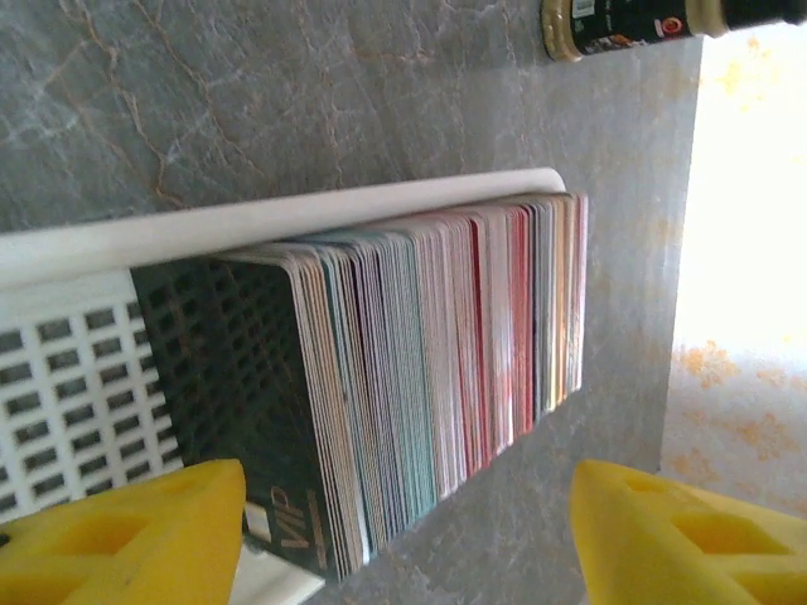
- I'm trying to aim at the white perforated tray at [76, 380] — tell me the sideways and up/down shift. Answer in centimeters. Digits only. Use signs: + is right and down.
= -8.1, -0.3
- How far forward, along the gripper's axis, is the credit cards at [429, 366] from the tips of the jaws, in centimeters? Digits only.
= 4.3
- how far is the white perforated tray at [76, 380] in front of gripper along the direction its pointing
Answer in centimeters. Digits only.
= 3.0
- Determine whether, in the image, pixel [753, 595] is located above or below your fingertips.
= below
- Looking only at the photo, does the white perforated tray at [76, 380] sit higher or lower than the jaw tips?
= higher
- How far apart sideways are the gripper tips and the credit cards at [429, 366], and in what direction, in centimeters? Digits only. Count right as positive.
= 0.5
